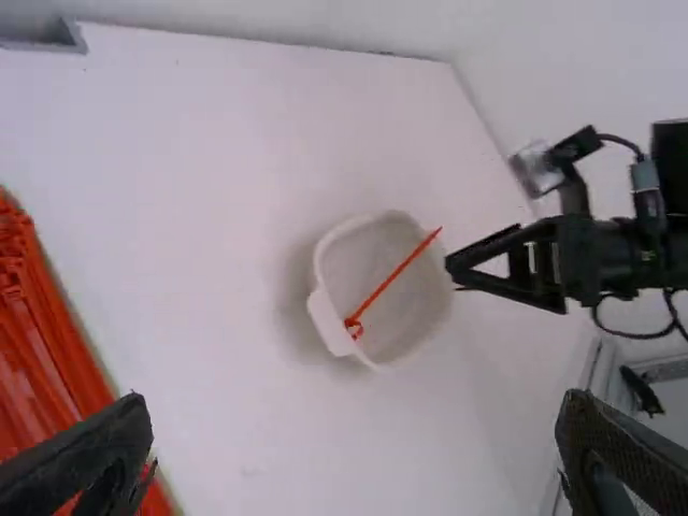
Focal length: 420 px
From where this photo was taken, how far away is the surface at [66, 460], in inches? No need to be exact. 3 inches
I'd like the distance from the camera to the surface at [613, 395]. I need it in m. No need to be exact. 0.75 metres
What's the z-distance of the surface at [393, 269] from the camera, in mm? 494 millimetres
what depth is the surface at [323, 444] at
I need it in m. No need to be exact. 0.35 metres
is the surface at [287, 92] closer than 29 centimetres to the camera no
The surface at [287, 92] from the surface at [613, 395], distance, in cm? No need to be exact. 74 centimetres
